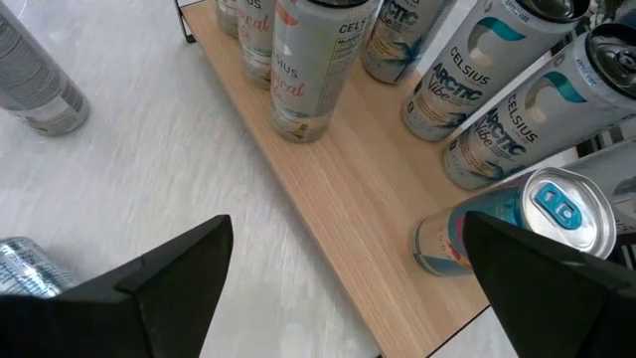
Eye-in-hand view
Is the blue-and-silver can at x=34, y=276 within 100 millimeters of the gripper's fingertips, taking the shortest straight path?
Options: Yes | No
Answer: No
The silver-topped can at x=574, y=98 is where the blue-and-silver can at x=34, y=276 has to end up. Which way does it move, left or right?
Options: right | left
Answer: right
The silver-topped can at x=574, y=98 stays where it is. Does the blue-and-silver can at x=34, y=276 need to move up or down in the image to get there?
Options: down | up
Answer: up
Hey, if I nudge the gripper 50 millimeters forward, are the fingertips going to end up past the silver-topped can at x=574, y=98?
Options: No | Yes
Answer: No
